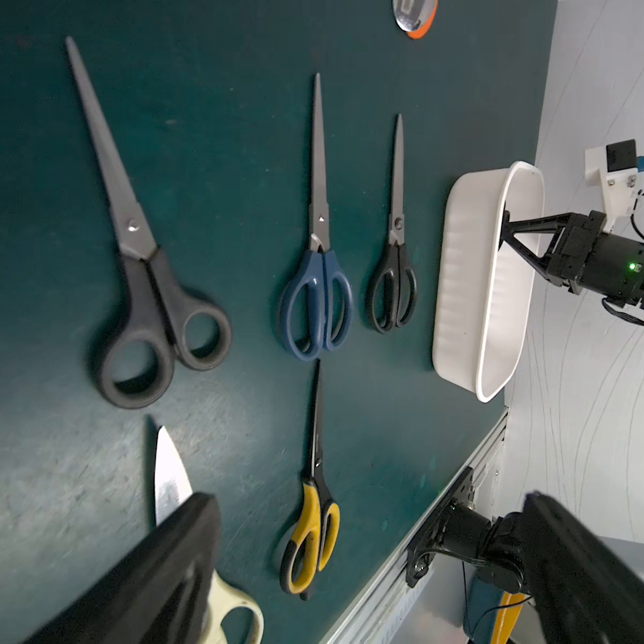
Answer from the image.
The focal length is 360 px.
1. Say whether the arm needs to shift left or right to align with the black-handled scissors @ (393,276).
Right, judging by the image.
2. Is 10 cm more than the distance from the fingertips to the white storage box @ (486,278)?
no
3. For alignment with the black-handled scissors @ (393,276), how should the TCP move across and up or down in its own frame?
Move the gripper 1.9 cm to the right and 2.7 cm down.
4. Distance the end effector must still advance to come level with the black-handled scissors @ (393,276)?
It's 22.9 cm.
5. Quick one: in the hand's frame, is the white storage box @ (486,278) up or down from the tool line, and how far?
For the arm to point straight at the white storage box @ (486,278), its up/down shift in the gripper's frame is 4.4 cm down.
